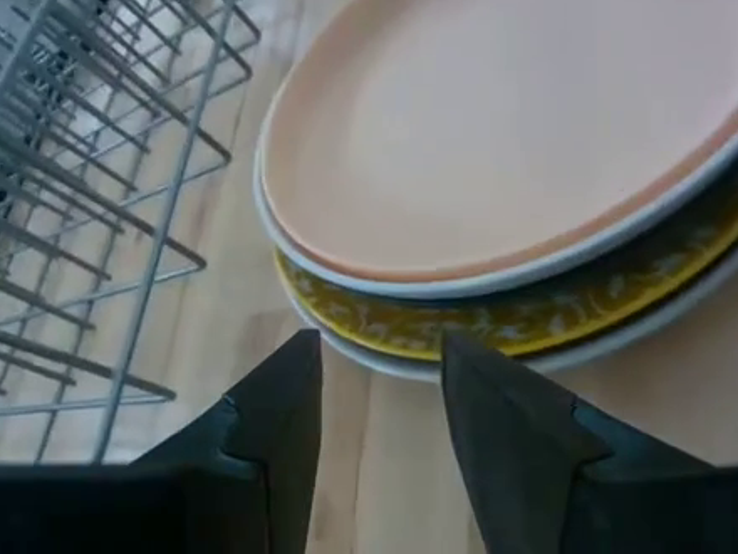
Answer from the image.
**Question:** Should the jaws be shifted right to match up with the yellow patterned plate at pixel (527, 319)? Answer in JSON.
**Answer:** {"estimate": true}

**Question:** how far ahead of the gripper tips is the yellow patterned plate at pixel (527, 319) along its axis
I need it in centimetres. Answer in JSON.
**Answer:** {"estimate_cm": 5.1}

